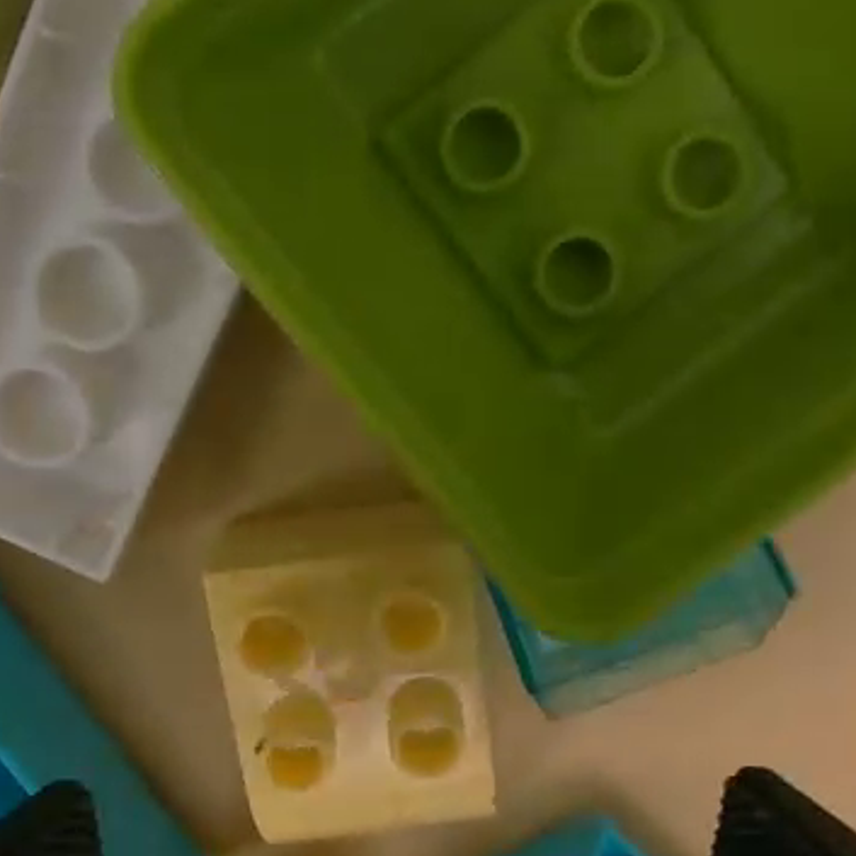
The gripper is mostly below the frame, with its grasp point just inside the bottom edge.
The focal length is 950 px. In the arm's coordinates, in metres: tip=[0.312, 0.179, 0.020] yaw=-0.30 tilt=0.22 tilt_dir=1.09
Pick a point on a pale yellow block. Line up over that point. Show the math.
Pale yellow block: pixel (355, 706)
Spot straight below the gripper: (402, 710)
Gap right in the image ≈ -0.006 m
Gap up in the image ≈ 0.000 m
Image right, in the arm's axes = (cos(yaw), sin(yaw)) = (cos(-0.30), sin(-0.30)) = (0.955, -0.296)
Image up, in the arm's axes = (-sin(yaw), cos(yaw)) = (0.296, 0.955)
Move = gap right * image right + gap up * image up = -0.006 * (0.955, -0.296) + 0.000 * (0.296, 0.955) = (-0.006, 0.002) m
New position = tip + move = (0.312, 0.179) + (-0.006, 0.002) = (0.306, 0.181) m
Length of the move = sqrt((-0.006)^2 + 0.002^2) = 0.006 m
Lined up already (within 0.02 m)? 0.006 < 0.02, so yes
